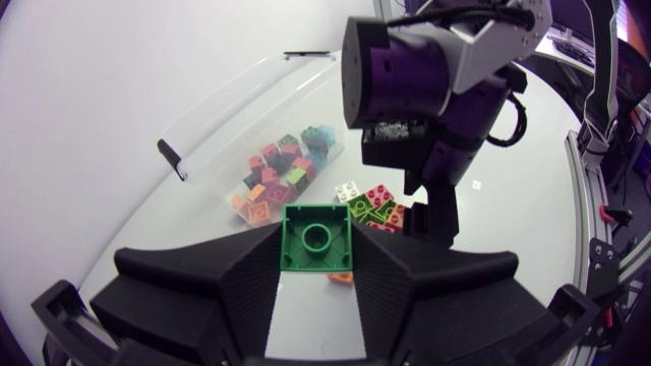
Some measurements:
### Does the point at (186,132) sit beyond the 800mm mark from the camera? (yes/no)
No.

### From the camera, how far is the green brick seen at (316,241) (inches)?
4.0in.

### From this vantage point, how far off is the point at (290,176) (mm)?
340mm.

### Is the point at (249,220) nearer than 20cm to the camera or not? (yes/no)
No.

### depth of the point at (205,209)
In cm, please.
41.6cm.

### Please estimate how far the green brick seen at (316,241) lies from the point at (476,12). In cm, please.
15.1cm.

